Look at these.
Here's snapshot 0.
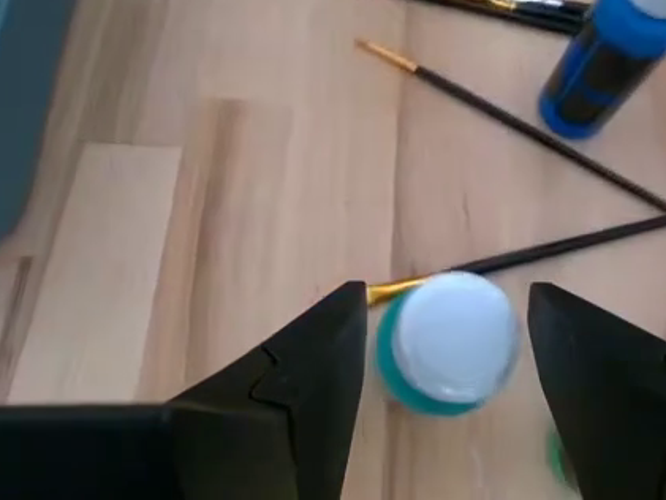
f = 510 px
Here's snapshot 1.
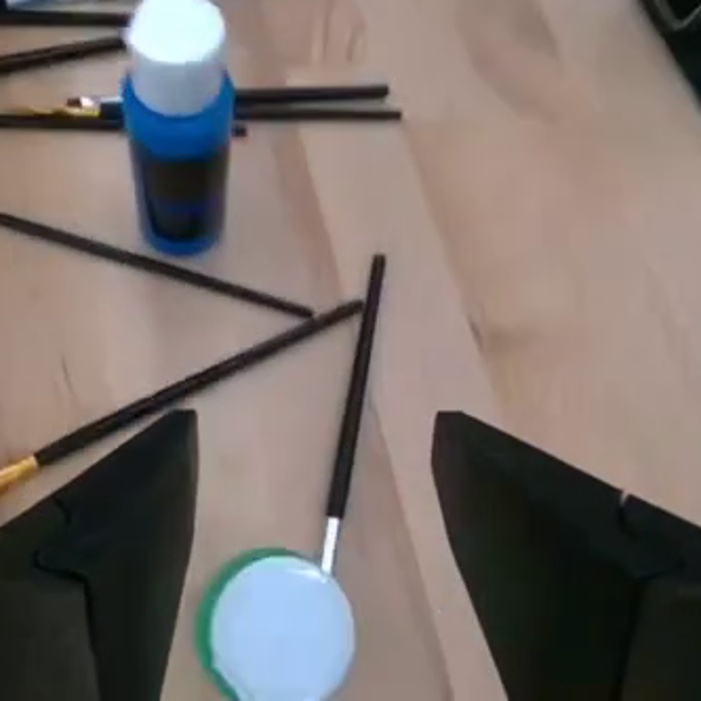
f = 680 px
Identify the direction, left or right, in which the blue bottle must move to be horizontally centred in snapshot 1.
Right
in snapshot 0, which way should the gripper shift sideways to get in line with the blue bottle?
Right
